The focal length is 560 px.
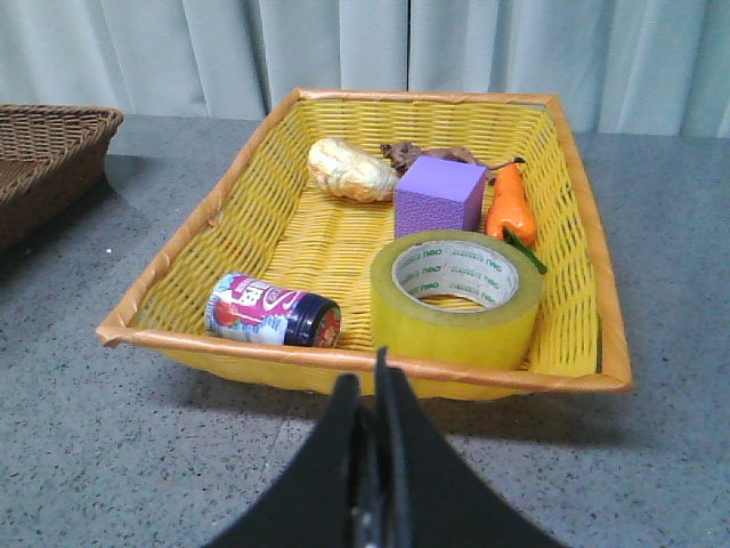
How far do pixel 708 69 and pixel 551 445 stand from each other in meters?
0.542

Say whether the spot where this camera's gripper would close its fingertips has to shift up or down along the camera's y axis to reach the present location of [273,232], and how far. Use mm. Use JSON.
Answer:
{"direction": "up", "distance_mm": 57}

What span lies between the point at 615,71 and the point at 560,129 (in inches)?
8.31

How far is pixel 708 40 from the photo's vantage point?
63.1cm

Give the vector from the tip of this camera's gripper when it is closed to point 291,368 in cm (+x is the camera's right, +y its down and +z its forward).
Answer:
(-4.2, 2.8, 19.5)

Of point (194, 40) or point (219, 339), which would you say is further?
point (194, 40)

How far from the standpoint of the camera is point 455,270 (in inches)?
16.26

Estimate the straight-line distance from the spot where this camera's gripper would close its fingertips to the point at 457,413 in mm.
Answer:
245

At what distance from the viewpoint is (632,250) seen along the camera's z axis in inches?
19.17

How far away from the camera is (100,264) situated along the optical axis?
0.492 metres

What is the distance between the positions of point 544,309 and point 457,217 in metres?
0.101

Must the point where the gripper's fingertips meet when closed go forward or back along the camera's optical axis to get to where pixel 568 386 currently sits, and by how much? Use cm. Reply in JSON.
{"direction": "forward", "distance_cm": 16.8}

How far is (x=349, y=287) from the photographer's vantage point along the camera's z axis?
0.445m

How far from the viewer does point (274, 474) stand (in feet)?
1.035

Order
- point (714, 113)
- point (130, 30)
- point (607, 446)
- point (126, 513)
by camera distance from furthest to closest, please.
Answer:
point (130, 30) > point (714, 113) > point (607, 446) > point (126, 513)

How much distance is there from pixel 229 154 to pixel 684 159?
1.719ft

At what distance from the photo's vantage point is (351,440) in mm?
86

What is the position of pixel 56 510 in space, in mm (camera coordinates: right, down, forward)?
(-162, 133, 301)

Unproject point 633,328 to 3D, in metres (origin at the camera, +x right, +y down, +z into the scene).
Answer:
(0.195, 0.048, 0.405)

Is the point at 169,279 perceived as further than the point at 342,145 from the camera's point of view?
No

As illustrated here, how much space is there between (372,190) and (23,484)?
33.8 cm

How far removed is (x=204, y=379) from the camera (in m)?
0.376

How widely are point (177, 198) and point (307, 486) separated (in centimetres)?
55.6

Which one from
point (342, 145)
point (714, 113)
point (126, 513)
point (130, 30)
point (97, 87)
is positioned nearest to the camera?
point (126, 513)

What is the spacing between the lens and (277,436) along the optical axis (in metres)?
0.336

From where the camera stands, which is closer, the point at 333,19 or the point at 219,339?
the point at 219,339

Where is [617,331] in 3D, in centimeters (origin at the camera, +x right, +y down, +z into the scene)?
(14.1, 3.9, 31.1)
